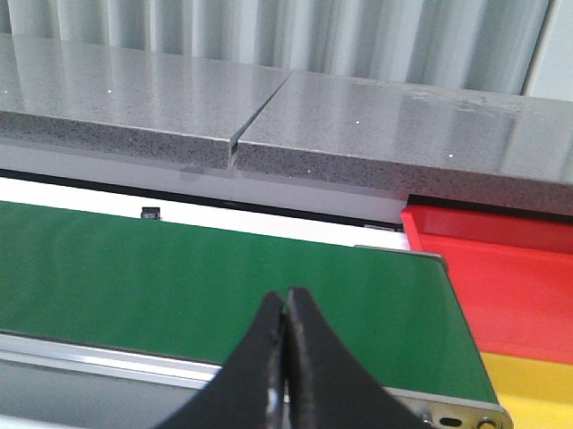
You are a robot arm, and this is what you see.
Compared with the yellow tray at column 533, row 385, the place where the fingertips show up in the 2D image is higher.
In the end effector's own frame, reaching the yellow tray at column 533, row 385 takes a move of 18.0 centimetres right, 17.0 centimetres down and 16.4 centimetres forward.
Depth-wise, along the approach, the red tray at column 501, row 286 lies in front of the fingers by 30.6 centimetres.
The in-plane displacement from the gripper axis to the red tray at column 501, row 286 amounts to 22.1 centimetres right and 17.1 centimetres down.
